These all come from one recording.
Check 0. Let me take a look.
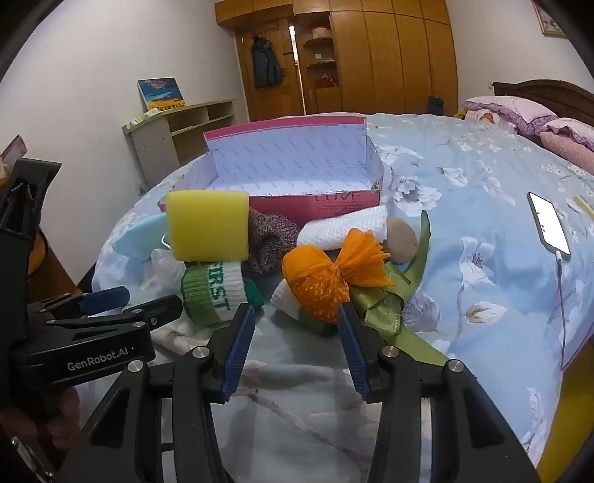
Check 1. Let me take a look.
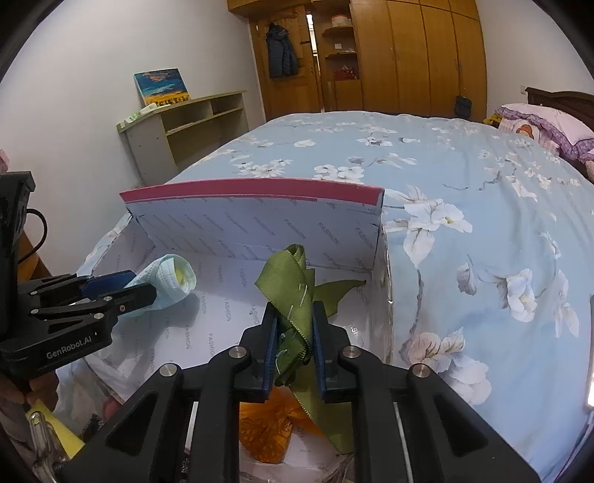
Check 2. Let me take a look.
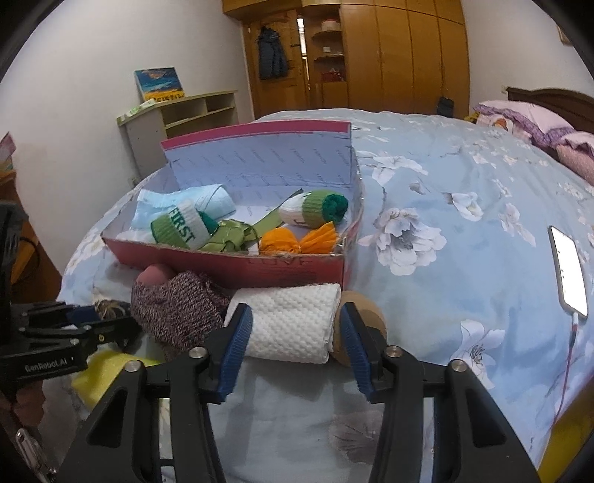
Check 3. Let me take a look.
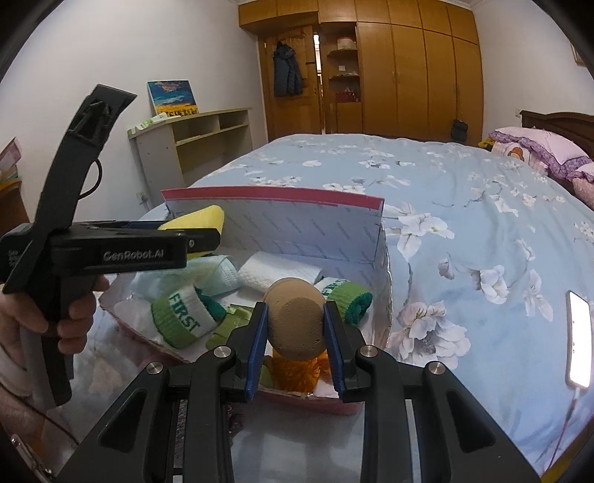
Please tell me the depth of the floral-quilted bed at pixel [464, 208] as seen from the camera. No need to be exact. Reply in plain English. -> The z-distance from the camera to the floral-quilted bed at pixel [464, 208] is 36 cm.
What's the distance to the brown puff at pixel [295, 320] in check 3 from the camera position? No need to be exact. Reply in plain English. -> The depth of the brown puff at pixel [295, 320] in check 3 is 11 cm.
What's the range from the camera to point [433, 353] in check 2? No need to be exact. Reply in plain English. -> The camera sees point [433, 353] in check 2 at a depth of 12 cm.
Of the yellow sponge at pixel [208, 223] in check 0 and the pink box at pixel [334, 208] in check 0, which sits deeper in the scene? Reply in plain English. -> Between the yellow sponge at pixel [208, 223] in check 0 and the pink box at pixel [334, 208] in check 0, the one lying at greater depth is the pink box.
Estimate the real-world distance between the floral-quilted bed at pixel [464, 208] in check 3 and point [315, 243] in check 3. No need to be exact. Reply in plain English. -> The direct distance between the floral-quilted bed at pixel [464, 208] in check 3 and point [315, 243] in check 3 works out to 34 cm.
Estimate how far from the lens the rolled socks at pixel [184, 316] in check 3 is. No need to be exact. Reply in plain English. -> The rolled socks at pixel [184, 316] in check 3 has a depth from the camera of 17 cm.
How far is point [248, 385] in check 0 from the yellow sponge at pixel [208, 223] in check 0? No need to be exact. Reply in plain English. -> Point [248, 385] in check 0 and the yellow sponge at pixel [208, 223] in check 0 sit about 12 cm from each other.
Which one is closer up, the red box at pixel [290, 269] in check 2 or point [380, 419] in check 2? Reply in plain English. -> Between the red box at pixel [290, 269] in check 2 and point [380, 419] in check 2, the lens is nearest to point [380, 419] in check 2.
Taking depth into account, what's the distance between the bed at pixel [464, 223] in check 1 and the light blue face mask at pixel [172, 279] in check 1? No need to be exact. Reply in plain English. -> The bed at pixel [464, 223] in check 1 and the light blue face mask at pixel [172, 279] in check 1 are 32 cm apart.
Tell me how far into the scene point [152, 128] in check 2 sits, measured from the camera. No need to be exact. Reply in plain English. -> Measured from the camera, point [152, 128] in check 2 is 107 cm away.
